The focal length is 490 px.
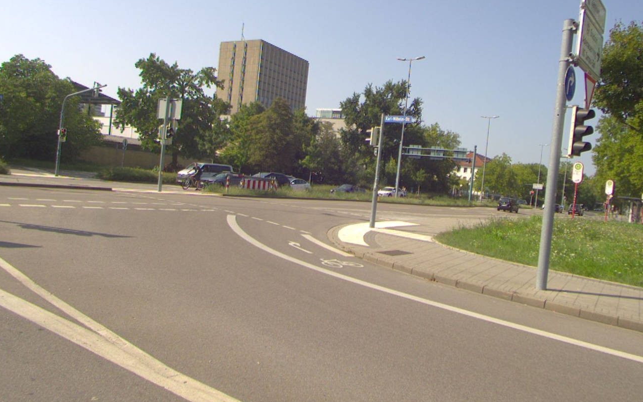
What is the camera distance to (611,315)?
734cm

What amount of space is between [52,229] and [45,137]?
37.8 metres

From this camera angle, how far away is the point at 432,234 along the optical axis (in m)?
15.0

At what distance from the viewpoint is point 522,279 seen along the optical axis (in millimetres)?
9494

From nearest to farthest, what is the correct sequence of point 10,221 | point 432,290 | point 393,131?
1. point 432,290
2. point 10,221
3. point 393,131

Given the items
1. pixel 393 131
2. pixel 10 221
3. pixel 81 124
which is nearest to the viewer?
pixel 10 221

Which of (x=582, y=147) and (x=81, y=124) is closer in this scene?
(x=582, y=147)

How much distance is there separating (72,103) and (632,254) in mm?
37187

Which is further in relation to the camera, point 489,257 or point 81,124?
point 81,124

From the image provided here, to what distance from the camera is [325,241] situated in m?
12.5

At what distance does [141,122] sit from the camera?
4968 cm

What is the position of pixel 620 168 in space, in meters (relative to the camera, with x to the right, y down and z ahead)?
(34.32, -3.60, 56.01)

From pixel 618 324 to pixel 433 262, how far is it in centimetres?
383

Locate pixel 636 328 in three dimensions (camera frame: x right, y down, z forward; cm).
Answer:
(456, 178, 712)

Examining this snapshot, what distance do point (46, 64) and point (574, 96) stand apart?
4301 cm

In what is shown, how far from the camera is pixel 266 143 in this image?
64.2 meters

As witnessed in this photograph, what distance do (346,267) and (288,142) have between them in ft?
185

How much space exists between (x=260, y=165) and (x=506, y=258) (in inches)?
2594

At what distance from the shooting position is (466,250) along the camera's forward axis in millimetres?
12269

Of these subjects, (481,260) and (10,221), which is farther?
(481,260)

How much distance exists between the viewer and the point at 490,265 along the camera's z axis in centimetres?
1078

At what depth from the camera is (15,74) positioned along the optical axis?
119ft

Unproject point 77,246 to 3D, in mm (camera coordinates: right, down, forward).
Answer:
(-3946, 702, 8024)
